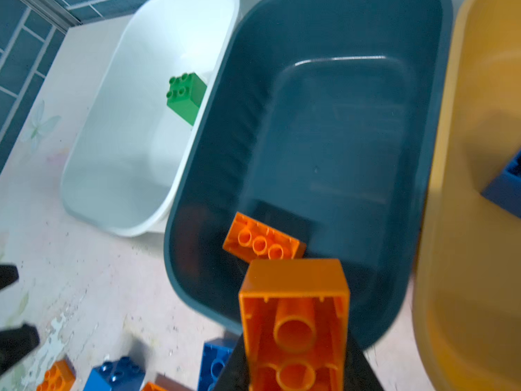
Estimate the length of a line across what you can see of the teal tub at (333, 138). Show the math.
Real size ~ 16.4 cm
Opposite edges: (197, 134), (429, 175)
Size in the image = sqrt((429 - 197)**2 + (175 - 134)**2) = 236 px
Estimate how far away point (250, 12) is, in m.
0.201
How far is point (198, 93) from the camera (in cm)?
25.1
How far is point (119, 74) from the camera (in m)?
0.270
